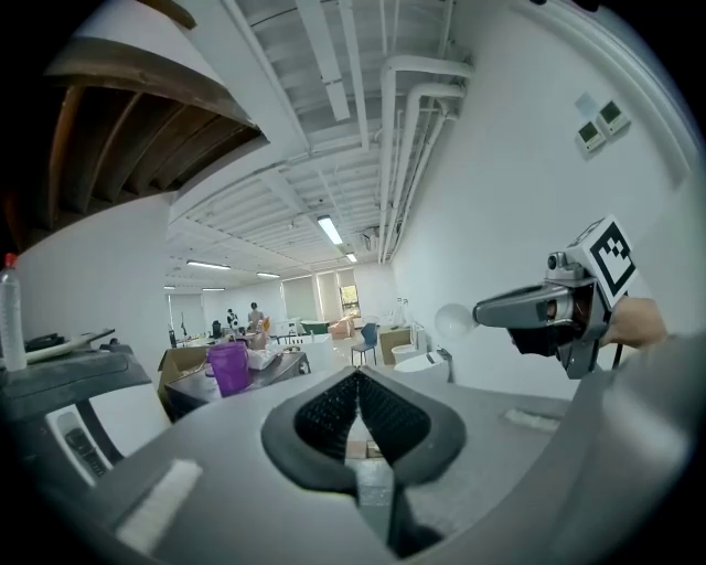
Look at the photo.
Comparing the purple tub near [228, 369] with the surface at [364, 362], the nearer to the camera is the purple tub near [228, 369].
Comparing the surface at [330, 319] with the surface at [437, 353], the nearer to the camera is the surface at [437, 353].
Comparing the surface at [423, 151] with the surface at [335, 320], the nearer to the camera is the surface at [423, 151].
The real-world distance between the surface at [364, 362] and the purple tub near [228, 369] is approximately 294 centimeters.
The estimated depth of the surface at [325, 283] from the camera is 504 centimeters.
